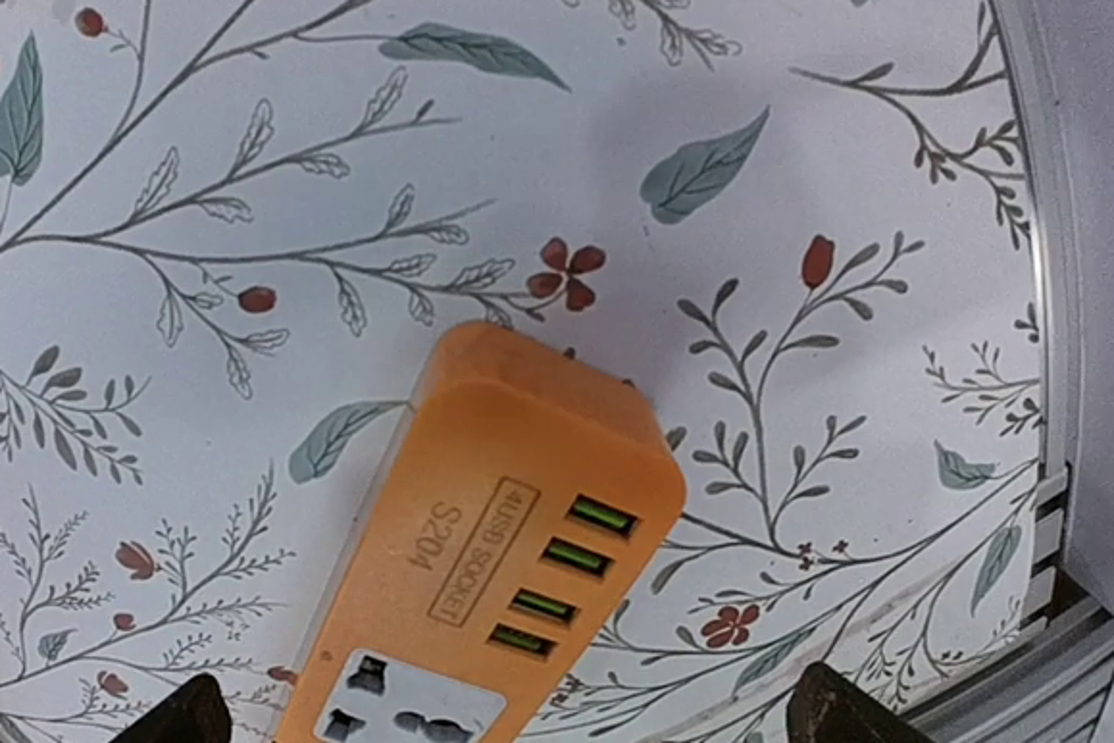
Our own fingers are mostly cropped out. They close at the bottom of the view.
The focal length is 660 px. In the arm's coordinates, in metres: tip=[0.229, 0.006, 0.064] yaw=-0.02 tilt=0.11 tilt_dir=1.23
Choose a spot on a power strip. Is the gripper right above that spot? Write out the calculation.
Power strip: pixel (526, 491)
Spot straight below the gripper: (502, 618)
Gap right in the picture: about 0.004 m
Gap up in the picture: about 0.027 m
Picture right, in the arm's axes = (cos(yaw), sin(yaw)) = (cos(-0.02), sin(-0.02)) = (1.000, -0.020)
Picture up, in the arm's axes = (-sin(yaw), cos(yaw)) = (0.020, 1.000)
Move = gap right * picture right + gap up * picture up = 0.004 * (1.000, -0.020) + 0.027 * (0.020, 1.000) = (0.005, 0.027) m
Goal = tip + move = (0.229, 0.006) + (0.005, 0.027) = (0.234, 0.033) m
Length of the move = sqrt(0.005^2 + 0.027^2) = 0.027 m
Lined up (within 0.02 m)? 0.027 >= 0.02, so no
